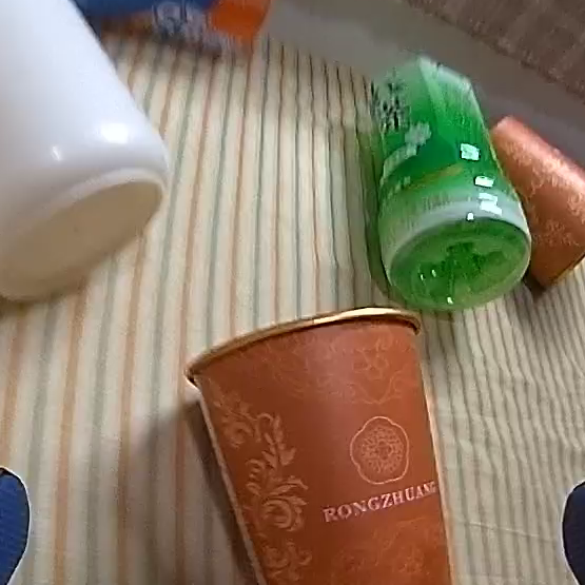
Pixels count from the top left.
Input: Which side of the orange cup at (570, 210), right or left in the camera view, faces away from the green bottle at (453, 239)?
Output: right
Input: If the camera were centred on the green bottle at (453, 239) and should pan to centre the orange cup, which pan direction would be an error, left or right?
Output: left
